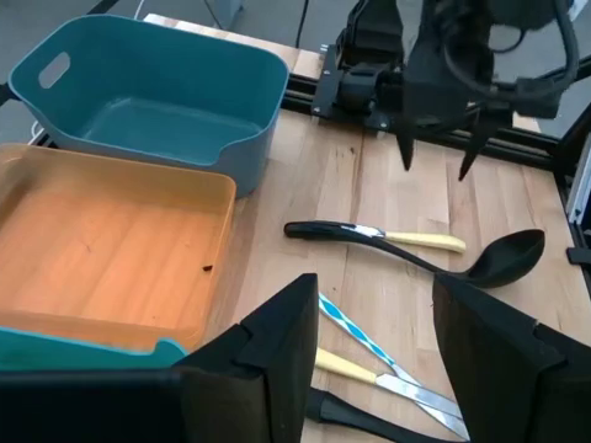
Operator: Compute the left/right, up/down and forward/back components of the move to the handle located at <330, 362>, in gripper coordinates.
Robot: left: 0.021 m, down: 0.215 m, forward: 0.237 m
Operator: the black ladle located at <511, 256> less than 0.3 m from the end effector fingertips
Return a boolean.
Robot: false
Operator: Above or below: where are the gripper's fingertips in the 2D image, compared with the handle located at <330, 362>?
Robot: above
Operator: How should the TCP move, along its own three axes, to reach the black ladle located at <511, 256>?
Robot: right: 0.197 m, down: 0.146 m, forward: 0.347 m
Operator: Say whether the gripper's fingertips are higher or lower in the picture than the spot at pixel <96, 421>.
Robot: higher
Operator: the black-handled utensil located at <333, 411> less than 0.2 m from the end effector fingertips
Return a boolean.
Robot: false
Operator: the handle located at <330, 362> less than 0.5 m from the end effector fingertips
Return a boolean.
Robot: true
